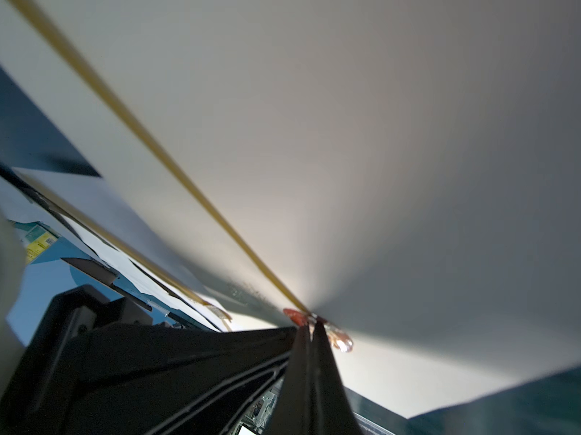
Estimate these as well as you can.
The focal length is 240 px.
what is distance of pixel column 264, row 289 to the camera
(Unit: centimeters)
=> 9 cm
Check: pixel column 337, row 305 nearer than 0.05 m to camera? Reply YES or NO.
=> NO
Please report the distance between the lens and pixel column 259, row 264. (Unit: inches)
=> 3 in
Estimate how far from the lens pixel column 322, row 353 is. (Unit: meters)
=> 0.08 m
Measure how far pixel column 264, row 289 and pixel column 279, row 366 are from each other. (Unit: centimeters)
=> 3 cm
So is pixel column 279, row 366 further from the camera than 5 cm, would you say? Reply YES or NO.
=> YES
